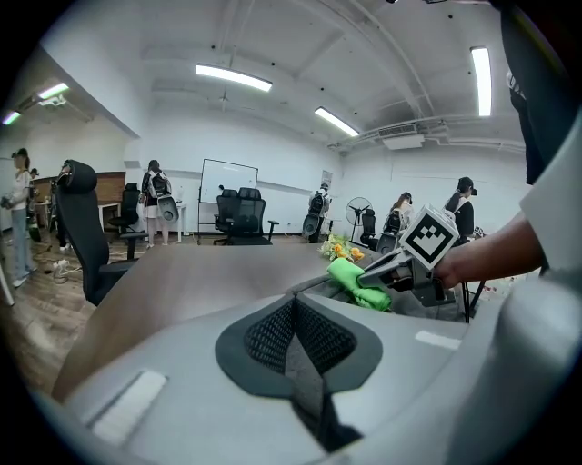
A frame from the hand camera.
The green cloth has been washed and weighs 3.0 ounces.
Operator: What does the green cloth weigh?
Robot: The green cloth weighs 3.0 ounces.
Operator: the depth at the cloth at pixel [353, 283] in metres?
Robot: ~0.26 m
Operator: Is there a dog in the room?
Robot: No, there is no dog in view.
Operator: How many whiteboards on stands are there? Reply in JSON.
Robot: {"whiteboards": 1}
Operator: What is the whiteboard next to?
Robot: The whiteboard is next to some black office chairs.
